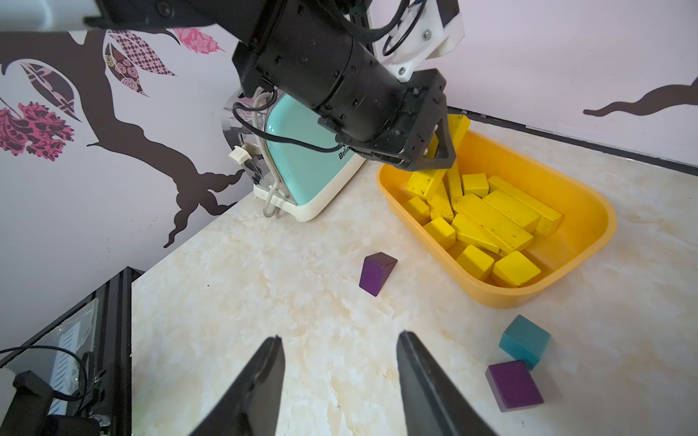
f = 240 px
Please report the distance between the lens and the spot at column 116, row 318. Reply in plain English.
The spot at column 116, row 318 sits 445 mm from the camera.
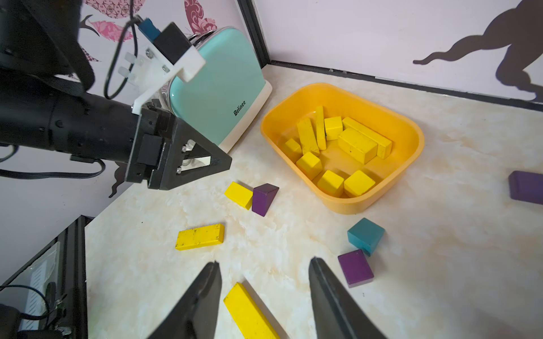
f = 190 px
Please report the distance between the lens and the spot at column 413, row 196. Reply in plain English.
The spot at column 413, row 196 sits 269 mm from the camera.
